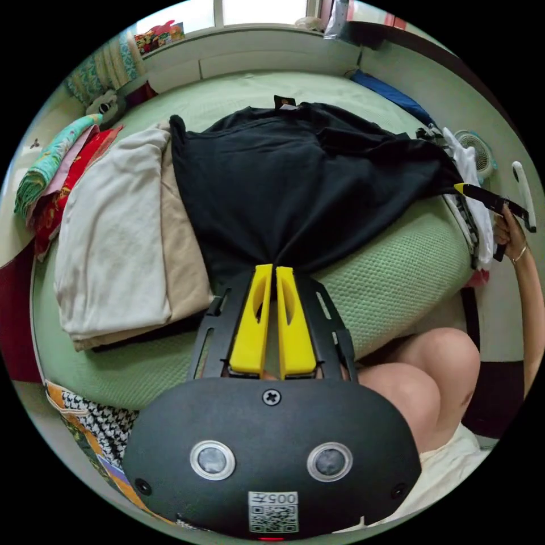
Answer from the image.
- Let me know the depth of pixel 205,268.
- 0.179 metres.
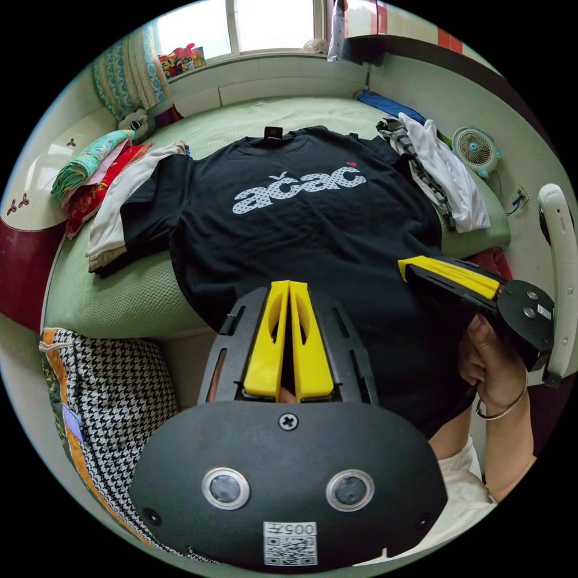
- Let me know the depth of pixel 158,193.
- 0.292 metres.
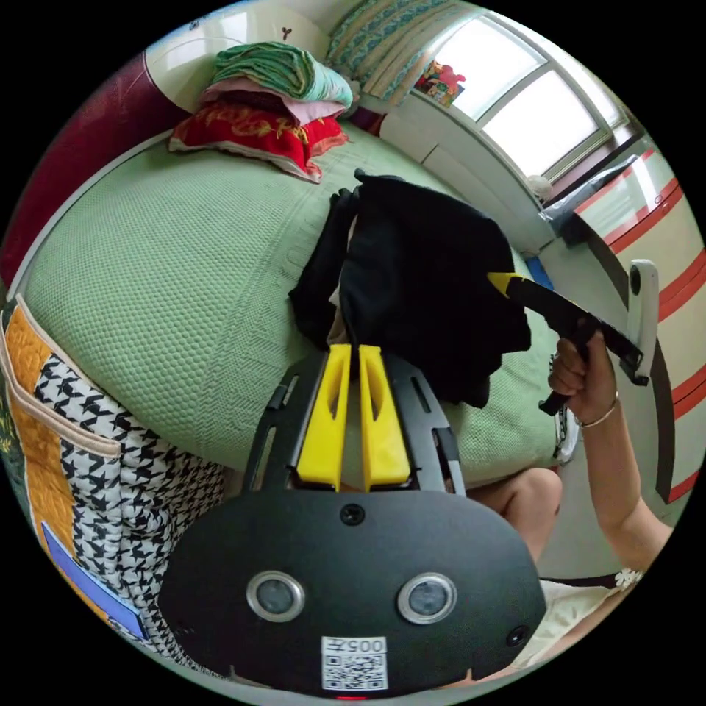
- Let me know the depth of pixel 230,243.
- 0.221 metres.
